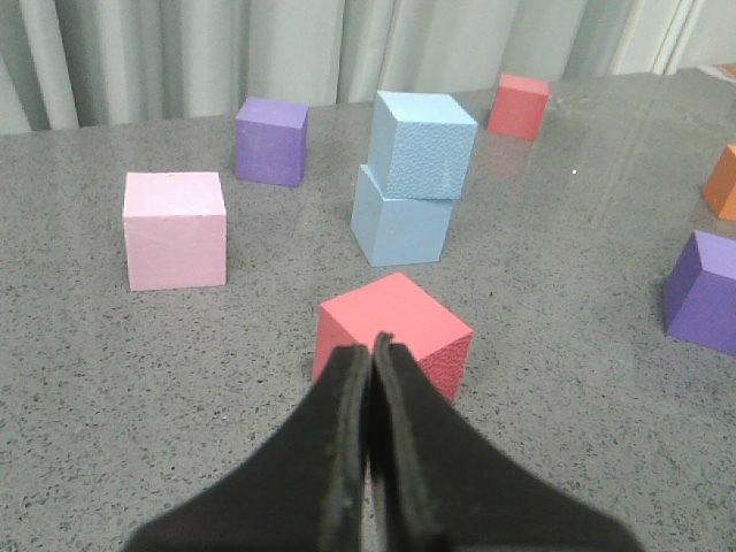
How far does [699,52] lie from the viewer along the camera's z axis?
1.18 m

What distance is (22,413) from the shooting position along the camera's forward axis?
296 mm

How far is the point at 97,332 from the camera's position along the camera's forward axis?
35.0 cm

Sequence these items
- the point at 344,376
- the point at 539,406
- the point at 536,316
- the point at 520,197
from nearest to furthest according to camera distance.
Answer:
the point at 344,376 → the point at 539,406 → the point at 536,316 → the point at 520,197

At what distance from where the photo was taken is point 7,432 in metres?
0.28

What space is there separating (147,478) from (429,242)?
0.26 metres

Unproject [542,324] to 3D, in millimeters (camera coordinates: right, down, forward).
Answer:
(127, 54, 414)

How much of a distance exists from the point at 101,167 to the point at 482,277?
14.01 inches

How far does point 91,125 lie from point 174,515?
0.65m

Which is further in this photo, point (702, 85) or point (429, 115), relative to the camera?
point (702, 85)

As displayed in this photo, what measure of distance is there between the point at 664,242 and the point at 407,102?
0.30 metres

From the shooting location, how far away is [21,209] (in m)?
0.45

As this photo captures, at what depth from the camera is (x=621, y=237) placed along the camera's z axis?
1.766ft

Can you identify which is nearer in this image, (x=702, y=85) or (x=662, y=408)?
(x=662, y=408)

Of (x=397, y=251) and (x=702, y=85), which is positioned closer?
(x=397, y=251)

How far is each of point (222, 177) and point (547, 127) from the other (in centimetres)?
46.2

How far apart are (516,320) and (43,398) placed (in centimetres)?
30.5

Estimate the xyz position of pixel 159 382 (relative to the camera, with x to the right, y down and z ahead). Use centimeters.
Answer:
(-12.0, 7.5, 32.4)

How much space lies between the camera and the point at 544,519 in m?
0.06

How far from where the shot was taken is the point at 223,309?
15.02 inches

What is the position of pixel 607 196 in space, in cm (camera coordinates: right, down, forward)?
(25.8, -5.9, 61.3)

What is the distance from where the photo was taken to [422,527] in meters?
0.06

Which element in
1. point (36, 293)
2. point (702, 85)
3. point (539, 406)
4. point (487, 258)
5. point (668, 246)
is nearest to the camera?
point (539, 406)
